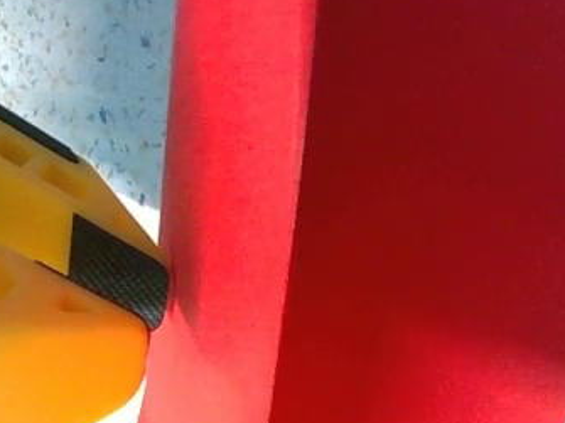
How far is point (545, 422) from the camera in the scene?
0.113m

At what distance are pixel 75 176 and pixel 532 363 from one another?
9.4cm

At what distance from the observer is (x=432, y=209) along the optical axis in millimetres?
110

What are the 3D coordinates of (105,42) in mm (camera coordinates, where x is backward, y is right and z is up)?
(-190, -51, 48)

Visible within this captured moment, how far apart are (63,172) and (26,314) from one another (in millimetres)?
51

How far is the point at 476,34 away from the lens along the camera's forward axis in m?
0.106

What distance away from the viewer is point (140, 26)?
0.179 m

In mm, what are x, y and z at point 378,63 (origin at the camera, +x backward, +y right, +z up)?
(-110, 15, 24)

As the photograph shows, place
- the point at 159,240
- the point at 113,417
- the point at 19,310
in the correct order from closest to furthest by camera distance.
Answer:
the point at 19,310 < the point at 159,240 < the point at 113,417

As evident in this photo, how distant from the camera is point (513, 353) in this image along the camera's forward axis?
111 millimetres

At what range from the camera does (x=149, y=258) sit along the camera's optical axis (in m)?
0.125

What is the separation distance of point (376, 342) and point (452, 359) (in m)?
0.013

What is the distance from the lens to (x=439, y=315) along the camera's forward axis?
112 mm

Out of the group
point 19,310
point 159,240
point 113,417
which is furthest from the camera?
point 113,417

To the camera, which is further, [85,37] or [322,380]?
[85,37]

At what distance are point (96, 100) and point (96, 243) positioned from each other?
0.081m

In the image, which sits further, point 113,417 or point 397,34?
point 113,417

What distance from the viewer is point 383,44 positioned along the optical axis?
0.359 ft

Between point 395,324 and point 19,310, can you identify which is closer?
point 19,310

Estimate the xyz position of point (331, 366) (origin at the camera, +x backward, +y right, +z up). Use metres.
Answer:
(-0.117, 0.009, -0.028)

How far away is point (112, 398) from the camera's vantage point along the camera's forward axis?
0.104 metres

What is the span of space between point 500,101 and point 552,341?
0.132 feet

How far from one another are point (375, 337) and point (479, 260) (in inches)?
0.87
